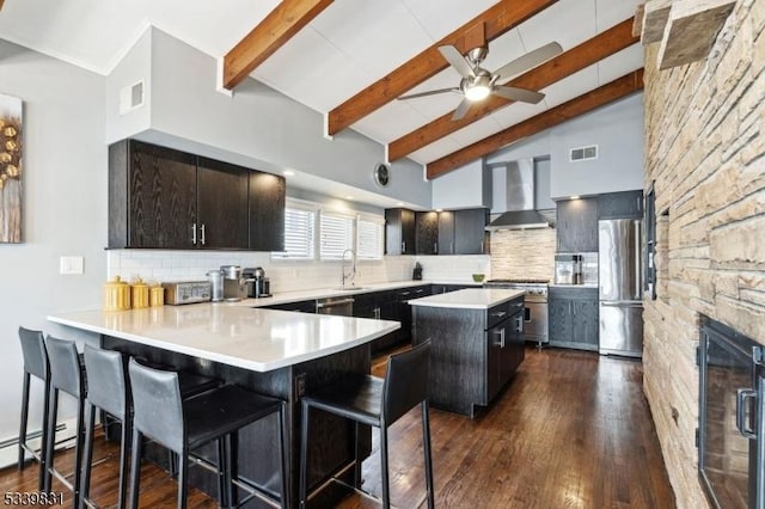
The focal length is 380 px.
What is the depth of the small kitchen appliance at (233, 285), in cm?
359.6
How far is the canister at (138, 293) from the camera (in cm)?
294.1
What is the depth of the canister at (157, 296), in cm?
305.3
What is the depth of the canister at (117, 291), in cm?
279.7
